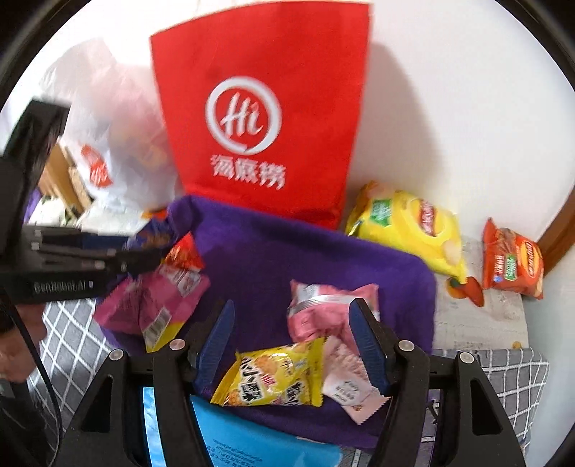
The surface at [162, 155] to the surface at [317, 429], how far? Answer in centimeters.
37.9 cm
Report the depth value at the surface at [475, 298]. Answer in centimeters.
23.2 cm
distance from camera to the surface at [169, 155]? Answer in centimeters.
27.8 cm
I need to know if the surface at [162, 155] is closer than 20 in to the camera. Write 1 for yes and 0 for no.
1
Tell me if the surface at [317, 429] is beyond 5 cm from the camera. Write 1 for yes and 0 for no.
1
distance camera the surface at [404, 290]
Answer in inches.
8.6 in
